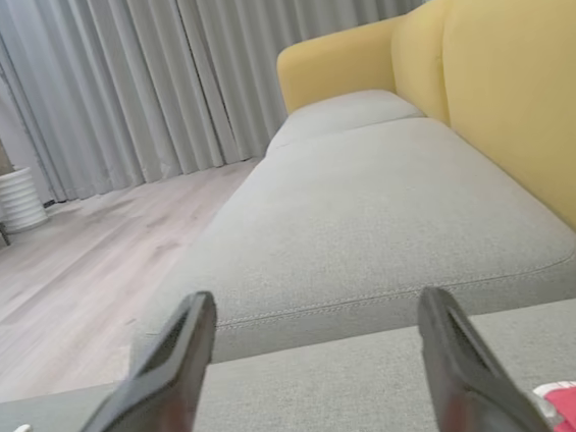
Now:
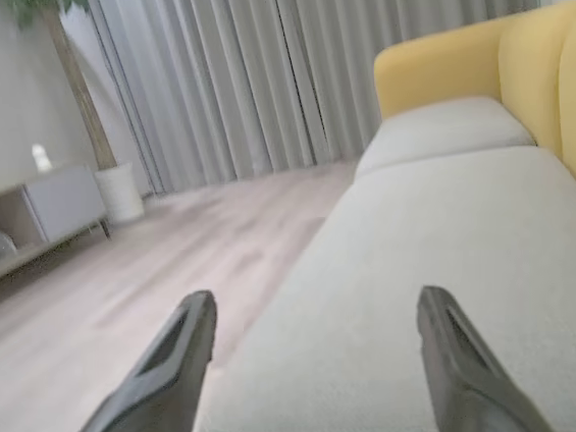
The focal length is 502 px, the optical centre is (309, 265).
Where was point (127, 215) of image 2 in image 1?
[28, 222]
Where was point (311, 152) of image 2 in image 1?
[220, 152]
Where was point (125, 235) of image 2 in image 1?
[27, 241]
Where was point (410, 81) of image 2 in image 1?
[312, 76]
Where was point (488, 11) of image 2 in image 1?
[380, 14]
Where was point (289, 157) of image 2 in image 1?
[198, 158]
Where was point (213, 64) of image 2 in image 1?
[114, 65]
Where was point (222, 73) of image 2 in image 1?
[124, 75]
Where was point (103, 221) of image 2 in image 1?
[1, 228]
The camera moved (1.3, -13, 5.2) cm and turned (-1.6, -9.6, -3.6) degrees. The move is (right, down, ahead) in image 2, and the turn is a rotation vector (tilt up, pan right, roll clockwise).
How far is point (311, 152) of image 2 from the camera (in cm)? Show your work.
In image 1: (220, 152)
Lens distortion: small
Without the rotation = (220, 152) rotated by (1.6, 9.6, 3.6) degrees = (312, 136)
Disparity in y = 136 − 152 = -16 px
Pixels from centre = 136 − 265 = -129 px
Depth = (focal length × move down − pixels from centre × move ahead) / disparity = (502 × (-13) − (-129) × 5.2) / (-16) = (-6526 − (-670.8)) / (-16) = -5855.2 / (-16) = 365.9 cm
